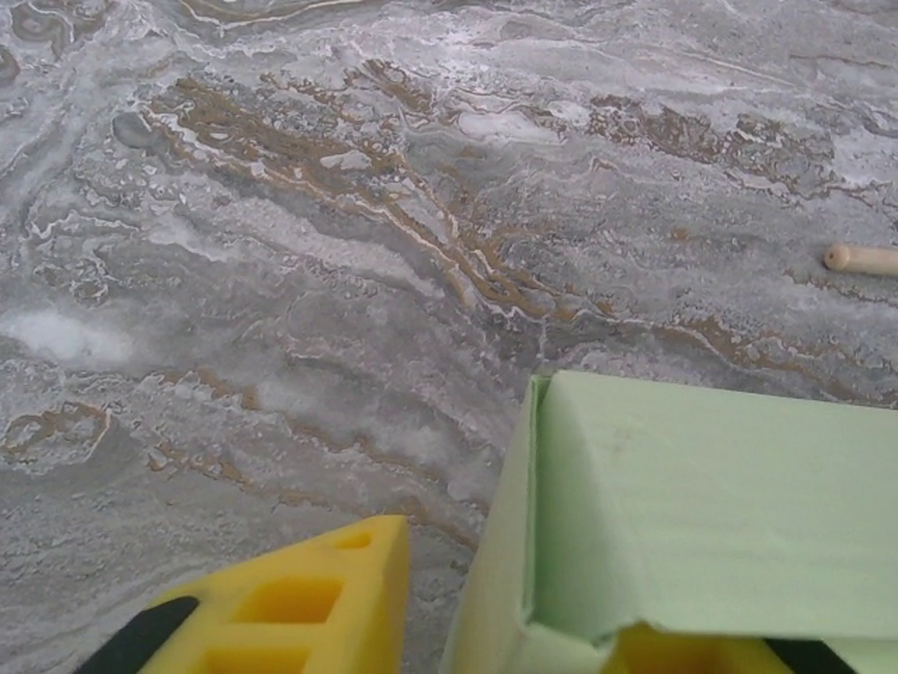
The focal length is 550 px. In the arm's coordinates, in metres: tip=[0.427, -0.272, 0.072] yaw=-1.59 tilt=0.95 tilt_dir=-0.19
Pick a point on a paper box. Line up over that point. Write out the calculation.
Paper box: pixel (675, 509)
Spot straight below the gripper: (416, 570)
Gap right in the image ≈ 0.020 m
Gap up in the image ≈ 0.001 m
Image right, in the arm's axes = (cos(yaw), sin(yaw)) = (cos(-1.59), sin(-1.59)) = (-0.019, -1.000)
Image up, in the arm's axes = (-sin(yaw), cos(yaw)) = (1.000, -0.019)
Move = gap right × image right + gap up × image up = 0.020 × (-0.019, -1.000) + 0.001 × (1.000, -0.019) = (0.001, -0.020) m
New position = tip + move = (0.427, -0.272) + (0.001, -0.020) = (0.428, -0.292) m
Length of the move = √(0.001² + (-0.020)²) = 0.02002 m
Lined up before moving (within 0.02 m)? 0.02002 ≥ 0.02, so no
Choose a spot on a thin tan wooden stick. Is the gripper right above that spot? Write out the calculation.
Thin tan wooden stick: pixel (843, 259)
Spot straight below the gripper: (416, 570)
Gap right in the image ≈ 0.159 m
Gap up in the image ≈ 0.111 m
Image right, in the arm's axes = (cos(yaw), sin(yaw)) = (cos(-1.59), sin(-1.59)) = (-0.019, -1.000)
Image up, in the arm's axes = (-sin(yaw), cos(yaw)) = (1.000, -0.019)
Move = gap right × image right + gap up × image up = 0.159 × (-0.019, -1.000) + 0.111 × (1.000, -0.019) = (0.108, -0.161) m
New position = tip + move = (0.427, -0.272) + (0.108, -0.161) = (0.535, -0.433) m
Length of the move = √(0.108² + (-0.161)²) = 0.194 m
Lined up (within 0.02 m)? 0.194 ≥ 0.02, so no
